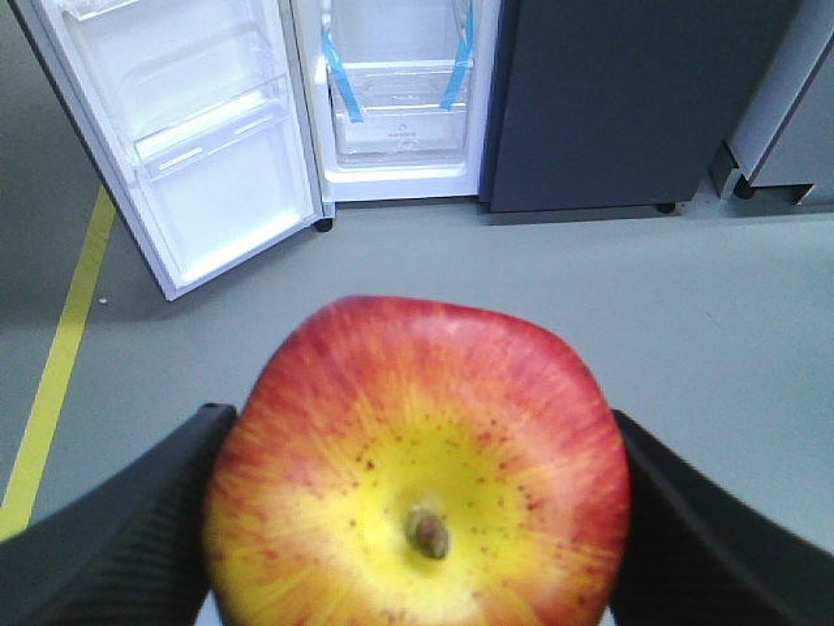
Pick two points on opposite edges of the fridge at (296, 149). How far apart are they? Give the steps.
True size ≈ 79.6 cm
Edges: (87, 149), (482, 149)
Size in the image = 482 − 87 = 395 px
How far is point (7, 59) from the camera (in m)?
1.90
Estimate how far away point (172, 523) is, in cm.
9.0
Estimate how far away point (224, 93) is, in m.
1.08
